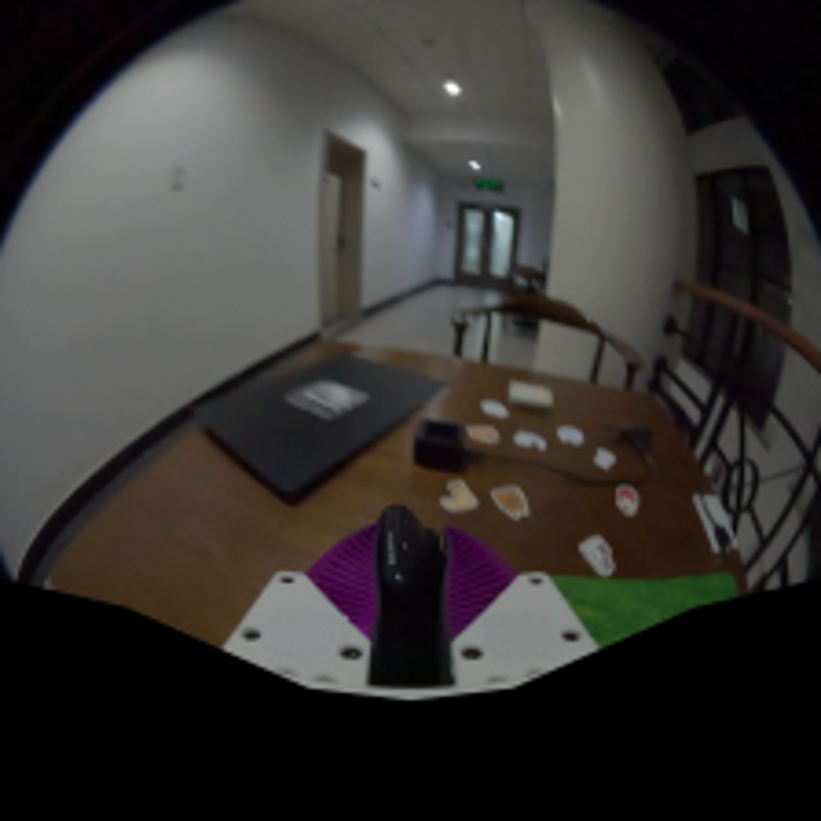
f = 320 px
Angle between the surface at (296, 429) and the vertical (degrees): 89°
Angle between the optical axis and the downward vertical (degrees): 60°
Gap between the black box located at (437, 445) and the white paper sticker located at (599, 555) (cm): 14.2 centimetres
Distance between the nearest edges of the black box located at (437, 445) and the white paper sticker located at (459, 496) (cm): 1.7 centimetres
